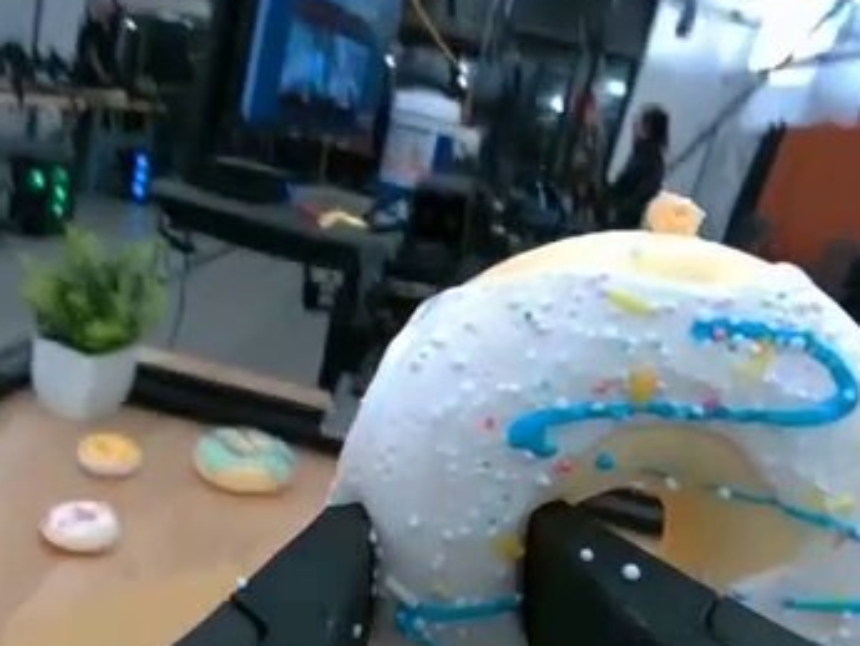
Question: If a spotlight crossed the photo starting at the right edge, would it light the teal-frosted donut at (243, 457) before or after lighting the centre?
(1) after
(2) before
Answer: (1)

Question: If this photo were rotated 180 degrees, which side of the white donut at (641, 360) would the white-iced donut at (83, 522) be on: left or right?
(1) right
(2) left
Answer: (1)

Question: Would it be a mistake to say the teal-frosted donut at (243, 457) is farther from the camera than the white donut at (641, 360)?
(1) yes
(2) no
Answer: (2)

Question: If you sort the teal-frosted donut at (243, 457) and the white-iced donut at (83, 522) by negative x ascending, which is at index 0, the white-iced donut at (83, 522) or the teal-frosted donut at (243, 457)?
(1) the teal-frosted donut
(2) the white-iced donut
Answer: (1)

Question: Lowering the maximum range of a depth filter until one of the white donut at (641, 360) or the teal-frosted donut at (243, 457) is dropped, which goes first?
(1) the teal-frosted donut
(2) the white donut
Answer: (1)

